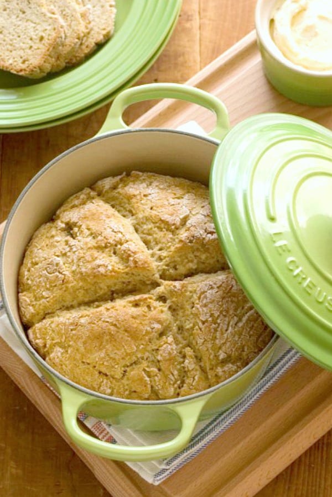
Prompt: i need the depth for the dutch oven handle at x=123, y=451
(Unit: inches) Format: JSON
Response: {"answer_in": 33.4}

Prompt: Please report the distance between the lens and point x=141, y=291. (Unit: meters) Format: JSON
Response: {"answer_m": 0.935}

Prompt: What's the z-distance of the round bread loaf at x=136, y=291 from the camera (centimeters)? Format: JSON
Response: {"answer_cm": 93.7}

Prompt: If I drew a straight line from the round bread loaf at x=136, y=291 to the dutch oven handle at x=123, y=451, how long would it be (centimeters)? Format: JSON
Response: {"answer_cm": 15.3}

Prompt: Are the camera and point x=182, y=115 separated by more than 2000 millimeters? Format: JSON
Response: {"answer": false}

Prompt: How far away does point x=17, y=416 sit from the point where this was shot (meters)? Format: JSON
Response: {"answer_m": 1.050}

